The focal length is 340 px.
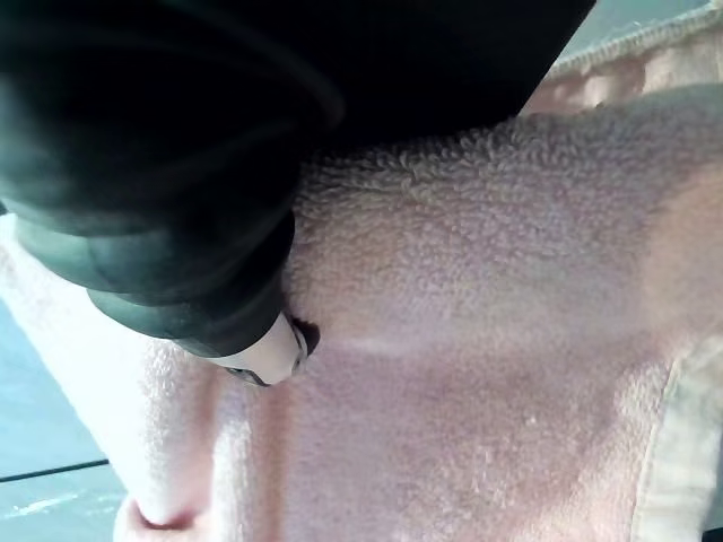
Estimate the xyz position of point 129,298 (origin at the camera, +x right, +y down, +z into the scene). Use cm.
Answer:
(-4.0, 0.3, 6.1)

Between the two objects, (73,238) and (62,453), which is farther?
(62,453)

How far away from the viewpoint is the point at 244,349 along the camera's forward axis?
0.258 feet

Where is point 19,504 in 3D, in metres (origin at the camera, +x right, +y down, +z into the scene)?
(-0.360, 0.243, 0.358)

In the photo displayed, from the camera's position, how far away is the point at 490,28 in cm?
6.2

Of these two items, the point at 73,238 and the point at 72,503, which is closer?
the point at 73,238

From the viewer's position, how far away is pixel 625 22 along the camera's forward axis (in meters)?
0.187

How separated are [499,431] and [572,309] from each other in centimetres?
5.6

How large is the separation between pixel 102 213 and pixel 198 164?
14 mm

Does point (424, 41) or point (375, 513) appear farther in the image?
point (375, 513)

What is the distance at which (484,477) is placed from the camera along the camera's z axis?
0.448ft

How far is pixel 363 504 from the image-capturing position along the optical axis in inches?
5.10

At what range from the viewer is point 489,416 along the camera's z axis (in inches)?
5.29

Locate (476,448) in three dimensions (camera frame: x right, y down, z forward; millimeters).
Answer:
(49, 67, 135)

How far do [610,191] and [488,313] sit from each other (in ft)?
0.157

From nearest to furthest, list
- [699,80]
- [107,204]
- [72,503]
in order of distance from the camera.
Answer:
1. [107,204]
2. [699,80]
3. [72,503]

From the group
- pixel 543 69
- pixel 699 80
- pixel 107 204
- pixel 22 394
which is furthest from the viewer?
pixel 22 394

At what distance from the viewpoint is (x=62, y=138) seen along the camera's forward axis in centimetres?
3.7

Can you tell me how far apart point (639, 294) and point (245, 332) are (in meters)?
0.157

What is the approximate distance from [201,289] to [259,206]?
0.062ft

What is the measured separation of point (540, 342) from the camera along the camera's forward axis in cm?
12.4

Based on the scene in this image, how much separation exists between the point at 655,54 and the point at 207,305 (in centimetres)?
17.5

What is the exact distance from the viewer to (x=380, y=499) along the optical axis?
5.09 inches
